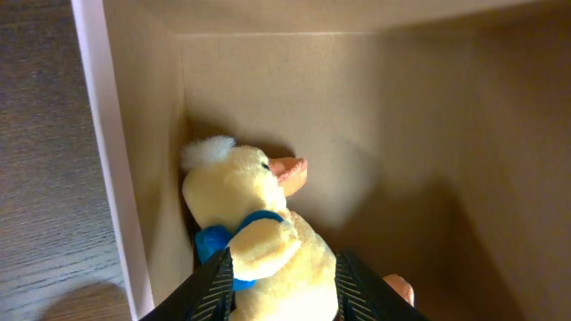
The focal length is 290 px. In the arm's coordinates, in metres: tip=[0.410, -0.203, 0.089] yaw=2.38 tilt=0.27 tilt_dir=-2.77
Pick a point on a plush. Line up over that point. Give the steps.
Plush: pixel (238, 183)
Where the gripper would land: (277, 229)
Gap right in the picture ≈ -0.017 m
Gap up in the picture ≈ 0.013 m
Picture right, in the arm's axes = (cos(yaw), sin(yaw)) = (cos(2.38), sin(2.38)) = (-0.724, 0.690)
Picture up, in the arm's axes = (-sin(yaw), cos(yaw)) = (-0.690, -0.724)
Move = gap right × picture right + gap up × picture up = -0.017 × (-0.724, 0.690) + 0.013 × (-0.690, -0.724) = (0.003, -0.021) m
Target = tip + move = (0.410, -0.203) + (0.003, -0.021) = (0.413, -0.224) m
Length of the move = √(0.003² + (-0.021)²) = 0.021 m
Lined up before the move (within 0.02 m)? 0.021 ≥ 0.02, so no
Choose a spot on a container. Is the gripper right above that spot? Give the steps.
Container: pixel (409, 90)
Where the gripper would land: (277, 229)
Gap right in the picture ≈ 0.092 m
Gap up in the picture ≈ 0.060 m
Picture right, in the arm's axes = (cos(yaw), sin(yaw)) = (cos(2.38), sin(2.38)) = (-0.724, 0.690)
Picture up, in the arm's axes = (-sin(yaw), cos(yaw)) = (-0.690, -0.724)
Move = gap right × picture right + gap up × picture up = 0.092 × (-0.724, 0.690) + 0.060 × (-0.690, -0.724) = (-0.108, 0.020) m
Target = tip + move = (0.410, -0.203) + (-0.108, 0.020) = (0.302, -0.183) m
Length of the move = √((-0.108)² + 0.020²) = 0.110 m
Lined up (within 0.02 m)? 0.110 ≥ 0.02, so no
